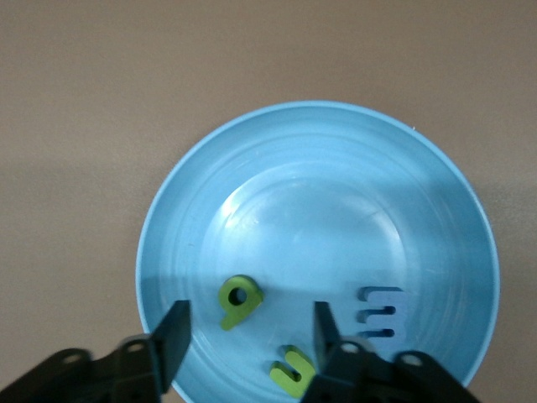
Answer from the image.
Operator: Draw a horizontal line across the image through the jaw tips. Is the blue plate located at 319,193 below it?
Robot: No.
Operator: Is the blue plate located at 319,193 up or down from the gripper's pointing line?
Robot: Go up.
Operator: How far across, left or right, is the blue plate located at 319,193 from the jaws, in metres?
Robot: That's 0.039 m to the right.
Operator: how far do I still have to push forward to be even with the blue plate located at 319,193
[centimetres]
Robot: Approx. 4.0 cm.
